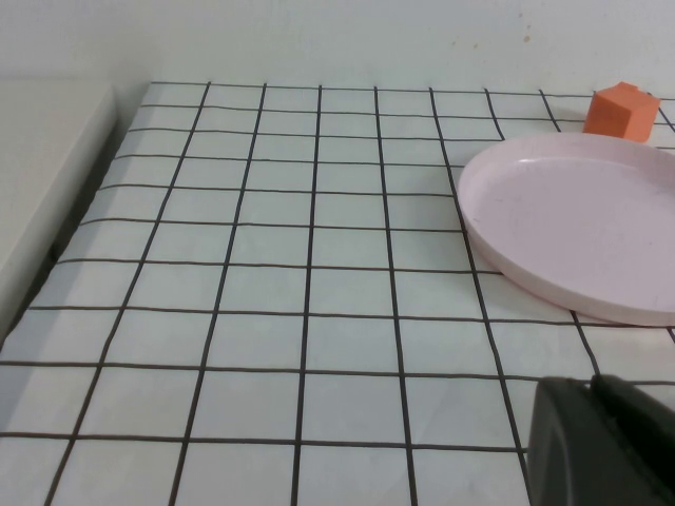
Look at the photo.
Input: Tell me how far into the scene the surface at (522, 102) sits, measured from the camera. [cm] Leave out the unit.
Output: 66.3
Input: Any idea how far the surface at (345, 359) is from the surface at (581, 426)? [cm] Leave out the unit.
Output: 29.2
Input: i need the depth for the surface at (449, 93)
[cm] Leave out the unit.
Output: 67.0
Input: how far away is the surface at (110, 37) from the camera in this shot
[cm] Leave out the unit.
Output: 62.7
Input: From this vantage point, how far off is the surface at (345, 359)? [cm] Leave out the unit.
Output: 38.2
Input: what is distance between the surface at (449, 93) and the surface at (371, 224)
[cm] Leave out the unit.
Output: 25.0
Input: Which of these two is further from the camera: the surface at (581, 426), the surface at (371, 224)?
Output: surface at (371, 224)
